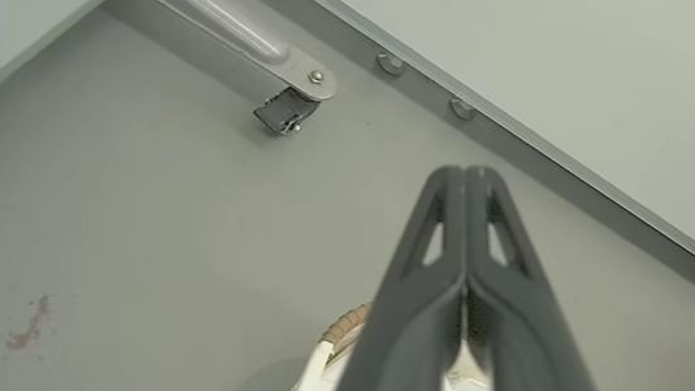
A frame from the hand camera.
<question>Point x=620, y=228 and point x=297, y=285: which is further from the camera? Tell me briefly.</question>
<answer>Probably point x=620, y=228.</answer>
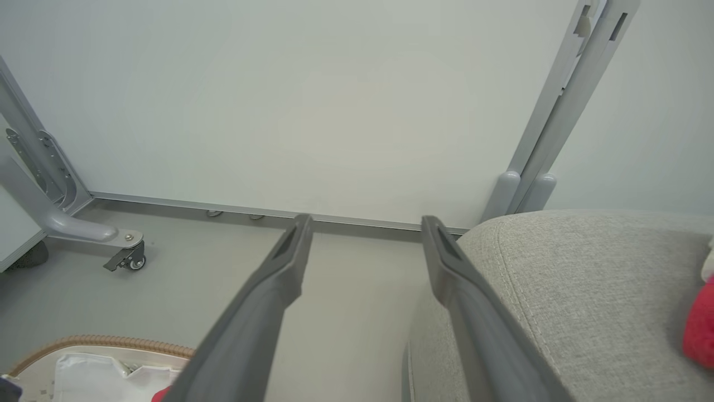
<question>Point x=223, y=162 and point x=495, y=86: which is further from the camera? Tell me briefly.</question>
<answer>Probably point x=223, y=162.</answer>
